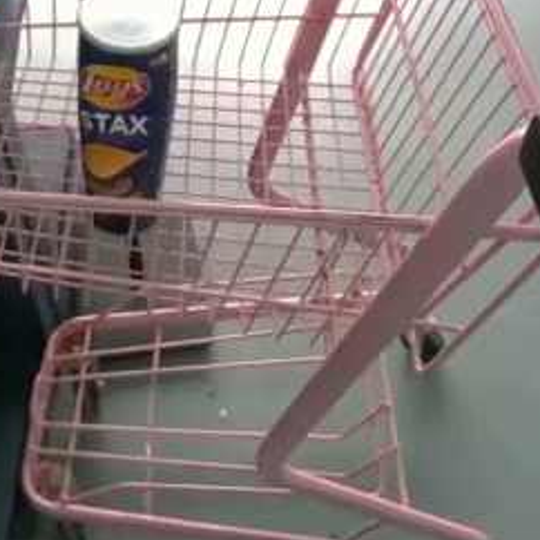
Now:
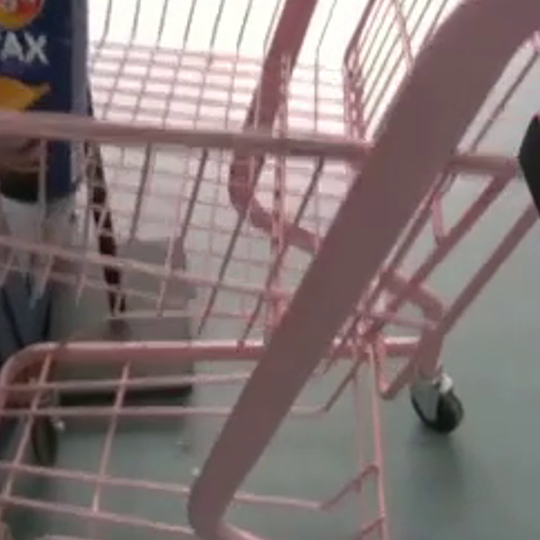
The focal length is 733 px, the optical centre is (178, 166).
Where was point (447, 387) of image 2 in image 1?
[431, 325]
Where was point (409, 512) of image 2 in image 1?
[411, 437]
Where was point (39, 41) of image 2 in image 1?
[141, 120]
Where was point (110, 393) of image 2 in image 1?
[143, 355]
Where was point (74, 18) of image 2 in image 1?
[169, 101]
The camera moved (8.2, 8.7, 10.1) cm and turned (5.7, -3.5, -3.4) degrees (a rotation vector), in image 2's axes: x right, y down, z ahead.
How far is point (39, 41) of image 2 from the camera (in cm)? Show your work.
Match in image 1: (141, 120)
Lens distortion: small
With the camera's turn undone = (141, 120) rotated by (-5.7, 3.5, 3.4) degrees = (186, 192)
Parallax in y = 192 - 41 = 151 px
Pixels from centre = 192 - 166 = 26 px
Depth = (focal length * move down - pixels from centre * move ahead) / parallax = (733 * 8.7 - 26 * 10.1) / 151 = (6377.1 - 262.6) / 151 = 6114.5 / 151 = 40.5 cm
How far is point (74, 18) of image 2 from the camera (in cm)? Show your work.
Match in image 1: (169, 101)
Lens distortion: small
With the camera's turn undone = (169, 101) rotated by (-5.7, 3.5, 3.4) degrees = (215, 175)
Parallax in y = 175 - 18 = 157 px
Pixels from centre = 175 - 166 = 9 px
Depth = (focal length * move down - pixels from centre * move ahead) / parallax = (733 * 8.7 - 9 * 10.1) / 157 = (6377.1 - 90.9) / 157 = 6286.2 / 157 = 40.0 cm
